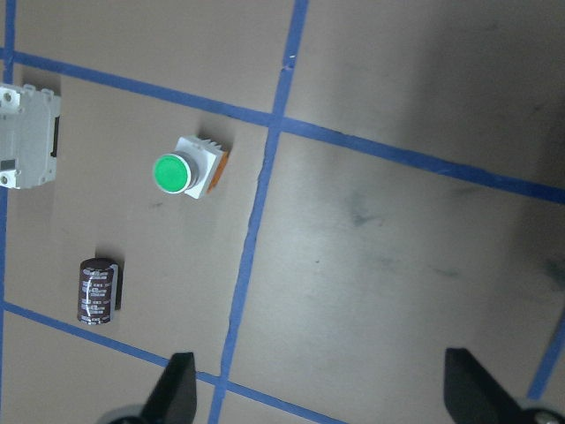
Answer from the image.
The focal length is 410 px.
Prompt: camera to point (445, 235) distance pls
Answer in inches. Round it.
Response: Approx. 12in.

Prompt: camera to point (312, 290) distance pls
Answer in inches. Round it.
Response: Approx. 13in.

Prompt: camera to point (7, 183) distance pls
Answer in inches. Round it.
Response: Approx. 13in.

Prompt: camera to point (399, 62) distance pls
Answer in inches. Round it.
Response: Approx. 11in.

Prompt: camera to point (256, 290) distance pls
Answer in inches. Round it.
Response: Approx. 13in.

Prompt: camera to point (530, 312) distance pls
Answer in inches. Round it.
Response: Approx. 12in.

